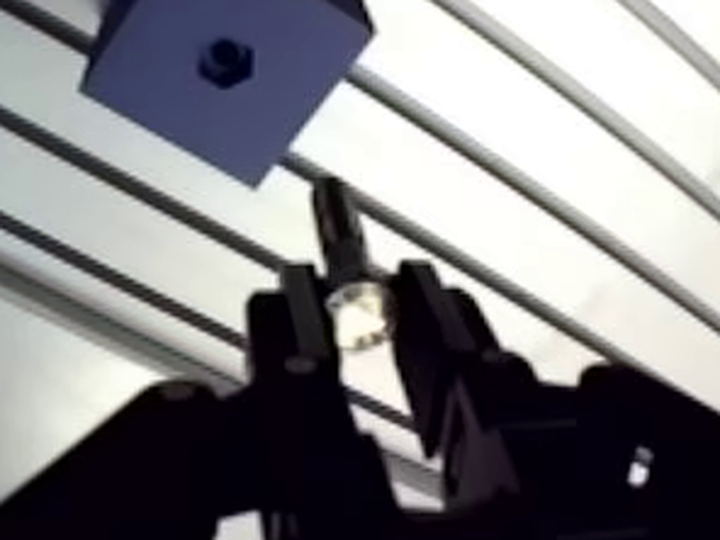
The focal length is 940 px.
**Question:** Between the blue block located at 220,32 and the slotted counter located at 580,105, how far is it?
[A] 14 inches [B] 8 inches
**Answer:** B

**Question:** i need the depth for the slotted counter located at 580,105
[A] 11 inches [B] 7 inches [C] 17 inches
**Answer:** C

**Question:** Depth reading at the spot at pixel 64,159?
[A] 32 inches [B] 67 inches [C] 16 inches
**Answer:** C

